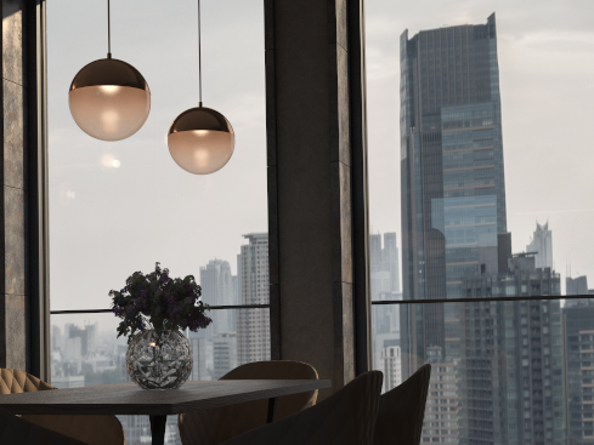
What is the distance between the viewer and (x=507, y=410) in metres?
5.29

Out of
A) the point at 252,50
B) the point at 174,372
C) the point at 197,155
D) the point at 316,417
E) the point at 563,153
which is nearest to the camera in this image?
the point at 316,417

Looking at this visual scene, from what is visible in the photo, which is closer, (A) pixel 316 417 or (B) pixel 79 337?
(A) pixel 316 417

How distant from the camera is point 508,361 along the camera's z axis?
5.31 m

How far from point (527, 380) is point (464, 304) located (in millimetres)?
486

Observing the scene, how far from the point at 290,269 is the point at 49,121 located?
1806 millimetres

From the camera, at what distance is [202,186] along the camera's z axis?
5.89 meters

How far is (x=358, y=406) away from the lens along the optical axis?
2.70 metres

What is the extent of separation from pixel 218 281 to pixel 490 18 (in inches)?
77.4

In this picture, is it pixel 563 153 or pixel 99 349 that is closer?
pixel 563 153

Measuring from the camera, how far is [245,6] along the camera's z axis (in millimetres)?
5919

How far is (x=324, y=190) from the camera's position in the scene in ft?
17.7

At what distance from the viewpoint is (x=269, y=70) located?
5.52 m

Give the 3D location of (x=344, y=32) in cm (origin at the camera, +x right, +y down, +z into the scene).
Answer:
(24, -97, 558)

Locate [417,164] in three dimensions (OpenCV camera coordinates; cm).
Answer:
(62, -30, 555)

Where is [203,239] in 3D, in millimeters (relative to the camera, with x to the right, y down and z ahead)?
(-511, 95, 5860)

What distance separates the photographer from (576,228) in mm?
5279

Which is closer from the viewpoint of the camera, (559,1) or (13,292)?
(559,1)

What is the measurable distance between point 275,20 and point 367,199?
1032 millimetres

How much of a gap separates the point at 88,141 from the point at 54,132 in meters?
0.23

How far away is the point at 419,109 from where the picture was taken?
5.57m

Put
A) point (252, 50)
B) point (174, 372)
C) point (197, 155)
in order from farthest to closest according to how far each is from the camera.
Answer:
1. point (252, 50)
2. point (197, 155)
3. point (174, 372)

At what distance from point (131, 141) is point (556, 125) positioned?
2.31 metres
